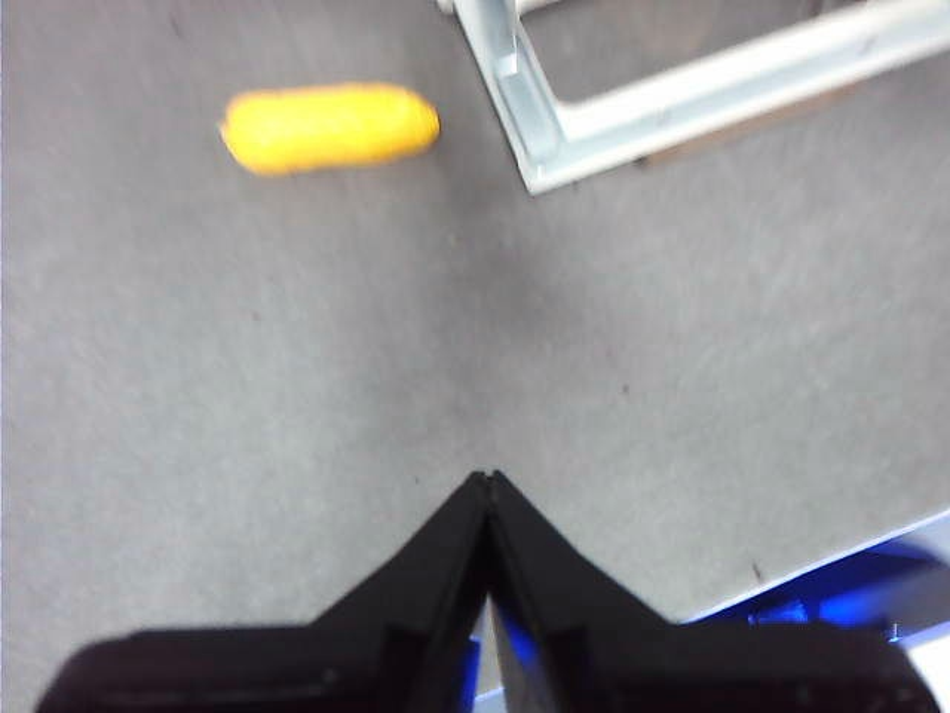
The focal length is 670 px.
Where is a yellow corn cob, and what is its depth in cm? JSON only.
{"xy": [278, 132], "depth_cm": 41.7}
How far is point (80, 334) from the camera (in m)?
0.44
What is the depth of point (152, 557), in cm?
39.7
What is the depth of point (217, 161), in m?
0.46
